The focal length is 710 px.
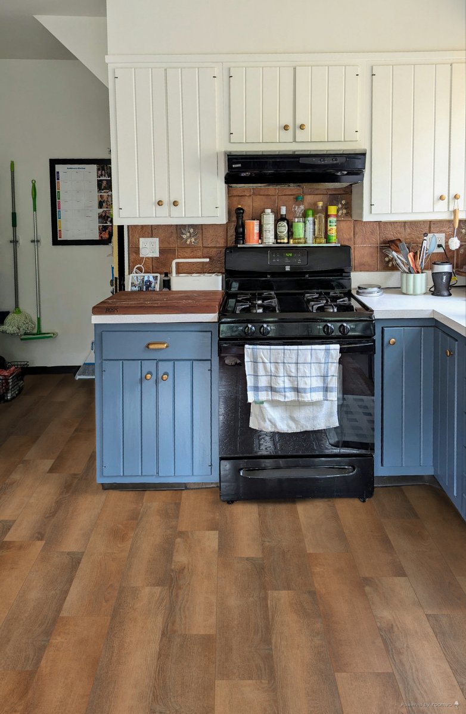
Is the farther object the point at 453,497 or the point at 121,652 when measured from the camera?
the point at 453,497

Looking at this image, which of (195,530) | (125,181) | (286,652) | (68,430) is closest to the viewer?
(286,652)

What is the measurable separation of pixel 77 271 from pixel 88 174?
78 centimetres

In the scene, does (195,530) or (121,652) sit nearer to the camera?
(121,652)

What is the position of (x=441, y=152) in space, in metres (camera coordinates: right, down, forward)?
(1.05, -1.03, 3.55)

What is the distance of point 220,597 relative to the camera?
2.45m

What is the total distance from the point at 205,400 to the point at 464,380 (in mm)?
1159

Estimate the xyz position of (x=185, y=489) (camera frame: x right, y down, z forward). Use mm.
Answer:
(-233, 644, 3430)

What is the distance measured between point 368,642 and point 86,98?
4.68 meters

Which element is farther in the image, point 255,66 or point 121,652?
point 255,66

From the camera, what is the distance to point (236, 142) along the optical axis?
11.7ft

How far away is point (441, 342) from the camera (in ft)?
10.1

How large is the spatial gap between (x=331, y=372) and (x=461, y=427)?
59 cm

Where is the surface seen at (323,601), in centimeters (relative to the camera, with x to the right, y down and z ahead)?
(31, 84, 242)

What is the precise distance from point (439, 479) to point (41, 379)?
11.7ft

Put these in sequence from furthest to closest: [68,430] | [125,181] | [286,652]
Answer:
[68,430] > [125,181] > [286,652]

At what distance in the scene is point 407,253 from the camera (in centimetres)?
363

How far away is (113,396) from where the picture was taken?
3.29 meters

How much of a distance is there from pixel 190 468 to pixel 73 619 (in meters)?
1.14

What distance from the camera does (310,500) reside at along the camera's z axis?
3.29 m

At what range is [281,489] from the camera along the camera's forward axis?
3.25 metres

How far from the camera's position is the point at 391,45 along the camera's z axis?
138 inches

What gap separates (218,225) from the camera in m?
3.89
